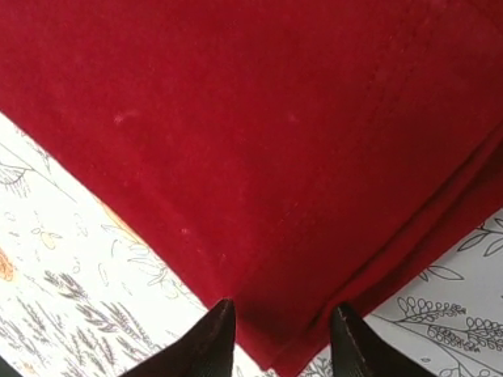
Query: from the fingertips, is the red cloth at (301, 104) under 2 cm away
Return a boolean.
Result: false
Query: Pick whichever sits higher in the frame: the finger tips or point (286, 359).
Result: the finger tips
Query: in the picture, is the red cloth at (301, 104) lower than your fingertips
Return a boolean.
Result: false
